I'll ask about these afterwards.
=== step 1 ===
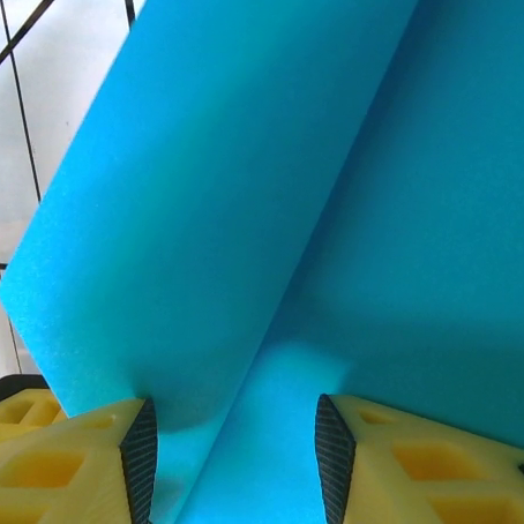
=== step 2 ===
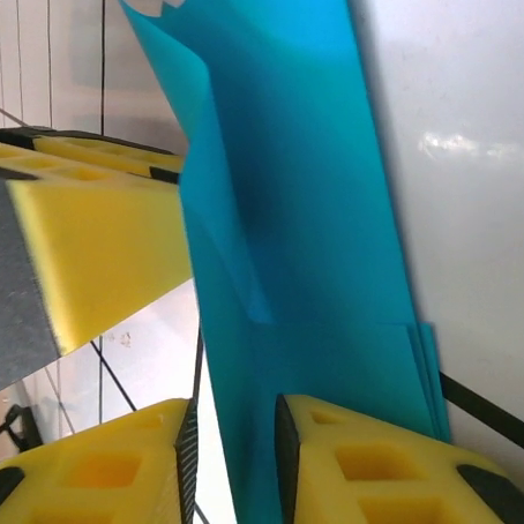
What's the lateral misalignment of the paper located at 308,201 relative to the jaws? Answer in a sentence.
The sideways correction needed to align the end effector with the paper located at 308,201 is 0.6 in to the right.
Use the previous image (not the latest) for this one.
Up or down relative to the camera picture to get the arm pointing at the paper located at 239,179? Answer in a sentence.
To line up on the paper located at 239,179, the camera view shows the gripper should go up.
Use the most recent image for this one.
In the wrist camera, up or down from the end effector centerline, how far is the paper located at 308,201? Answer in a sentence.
Relative to where the jaws point in the wrist view, the paper located at 308,201 is 1.5 in up.
